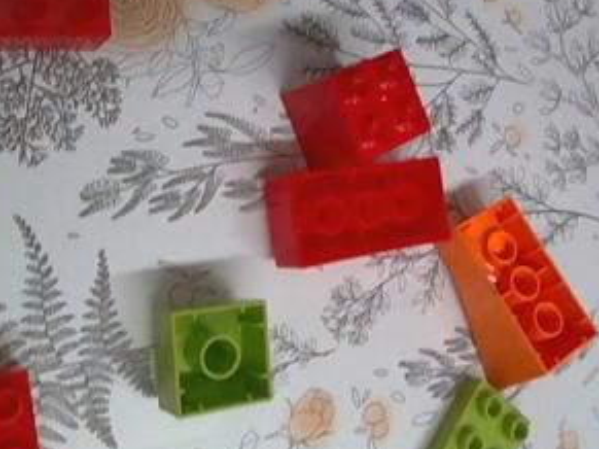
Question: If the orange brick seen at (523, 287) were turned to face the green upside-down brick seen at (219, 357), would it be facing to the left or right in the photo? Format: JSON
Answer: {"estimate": "left"}

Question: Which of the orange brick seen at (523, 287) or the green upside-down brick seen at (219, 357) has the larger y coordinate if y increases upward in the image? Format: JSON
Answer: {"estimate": "the orange brick"}

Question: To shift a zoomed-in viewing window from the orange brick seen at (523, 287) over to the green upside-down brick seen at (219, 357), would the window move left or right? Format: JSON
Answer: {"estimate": "left"}

